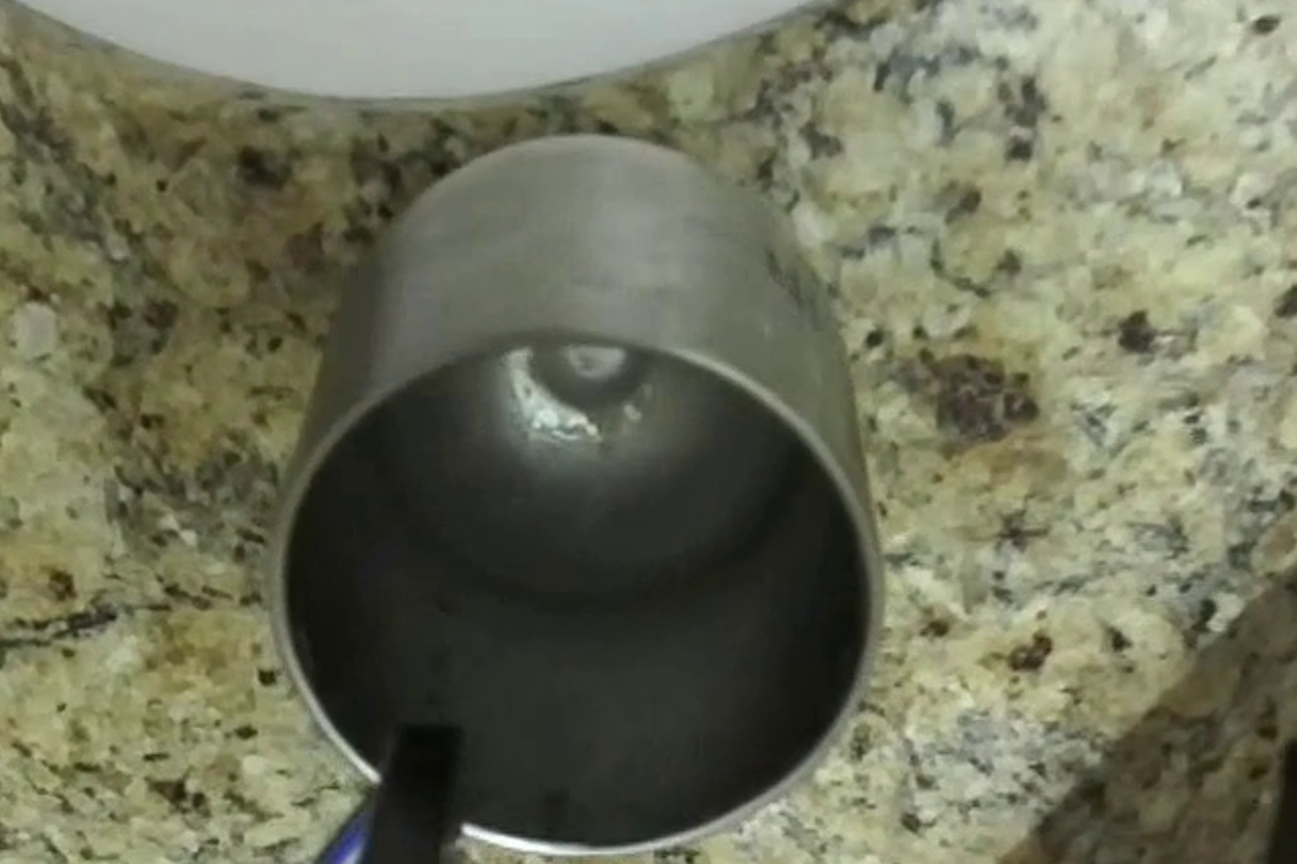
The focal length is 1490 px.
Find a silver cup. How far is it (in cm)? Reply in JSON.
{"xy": [578, 560], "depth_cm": 27.5}
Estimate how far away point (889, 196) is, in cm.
27.3
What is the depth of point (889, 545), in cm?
31.0
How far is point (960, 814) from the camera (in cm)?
34.5
